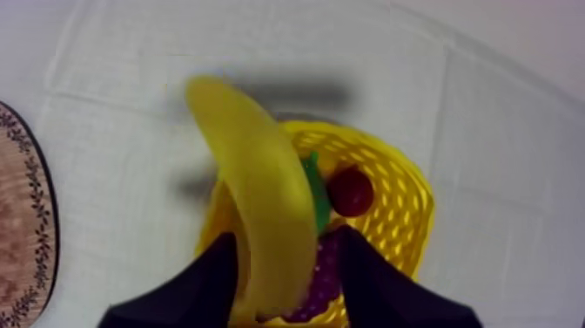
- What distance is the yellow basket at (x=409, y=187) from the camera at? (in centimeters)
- Approximately 28.4 centimeters
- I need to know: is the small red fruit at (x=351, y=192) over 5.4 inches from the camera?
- Yes
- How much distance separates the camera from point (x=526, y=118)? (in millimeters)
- Approximately 407 millimeters
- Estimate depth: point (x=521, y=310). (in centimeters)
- Approximately 40.6 centimeters
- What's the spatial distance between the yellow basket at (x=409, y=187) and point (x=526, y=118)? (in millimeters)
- Approximately 275 millimeters
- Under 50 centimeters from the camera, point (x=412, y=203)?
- Yes
